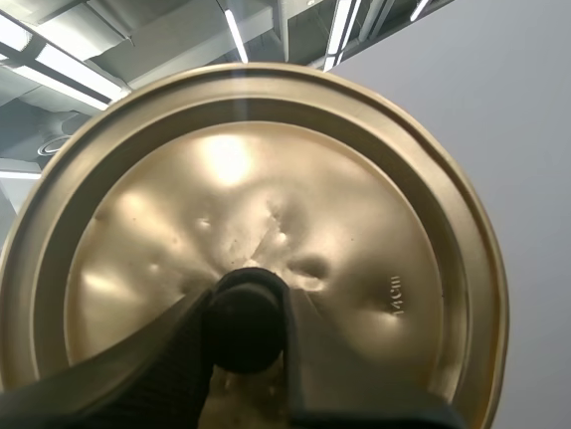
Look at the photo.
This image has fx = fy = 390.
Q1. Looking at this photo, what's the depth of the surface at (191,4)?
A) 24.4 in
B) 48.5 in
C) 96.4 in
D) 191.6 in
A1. B) 48.5 in

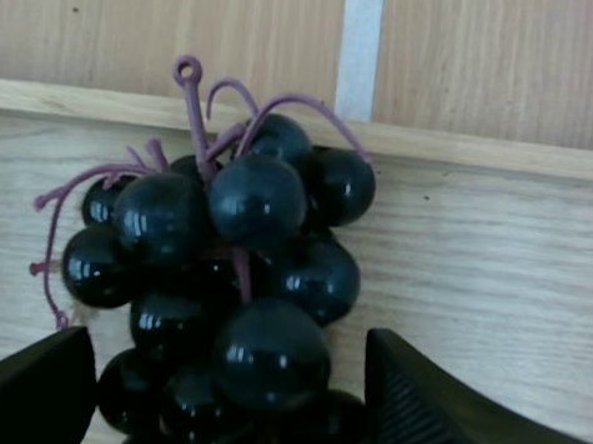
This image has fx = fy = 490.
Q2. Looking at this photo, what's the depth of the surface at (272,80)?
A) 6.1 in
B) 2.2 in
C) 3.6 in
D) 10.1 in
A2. A) 6.1 in

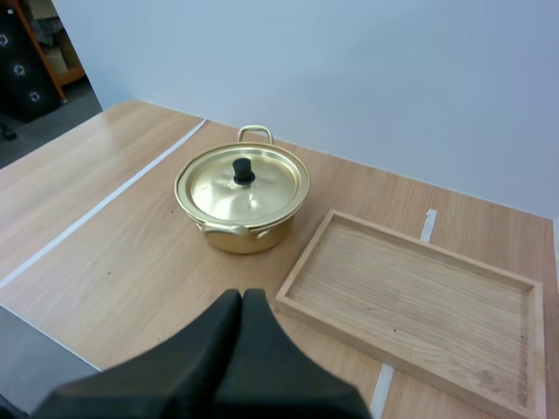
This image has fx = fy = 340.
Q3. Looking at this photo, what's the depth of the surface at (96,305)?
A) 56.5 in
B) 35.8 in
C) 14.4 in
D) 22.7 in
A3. C) 14.4 in

